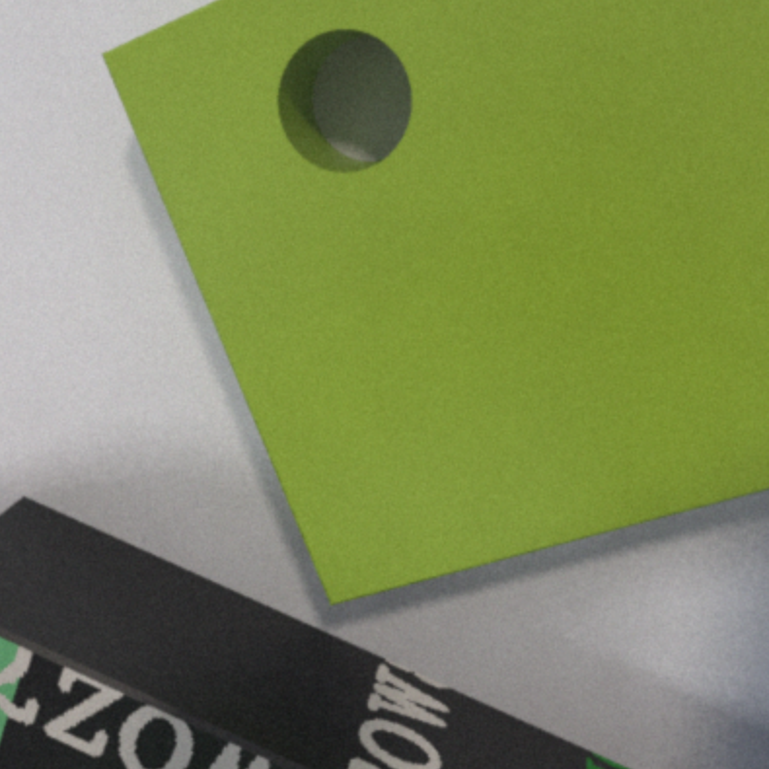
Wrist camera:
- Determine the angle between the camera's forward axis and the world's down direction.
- Around 18°
